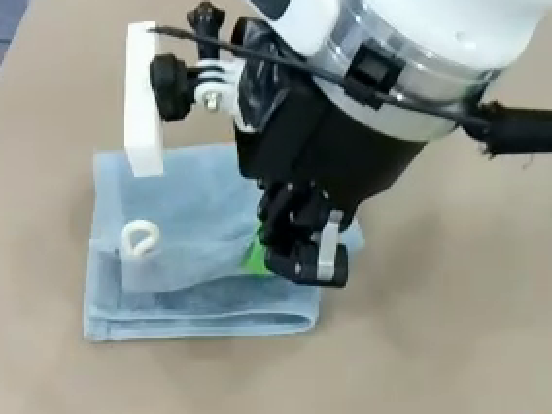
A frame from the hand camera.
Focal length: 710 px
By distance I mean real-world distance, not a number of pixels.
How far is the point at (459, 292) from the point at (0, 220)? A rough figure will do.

14 inches.

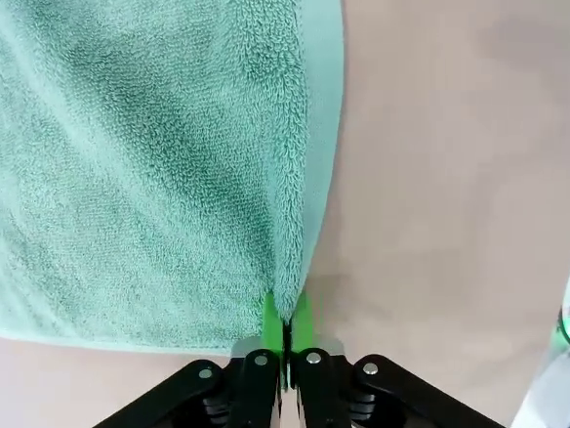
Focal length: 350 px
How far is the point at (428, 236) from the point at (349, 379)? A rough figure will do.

3 inches.

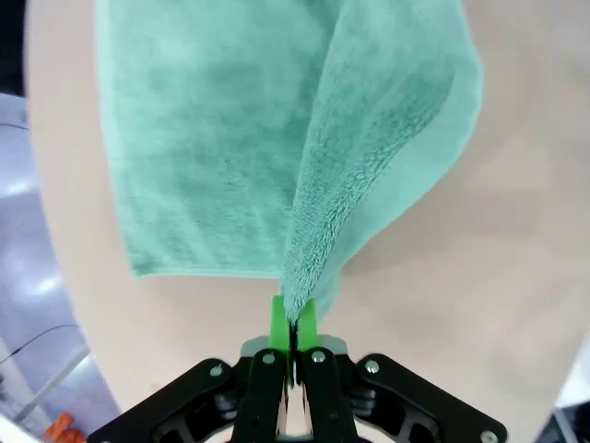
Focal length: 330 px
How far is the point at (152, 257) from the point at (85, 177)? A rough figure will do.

4 inches.

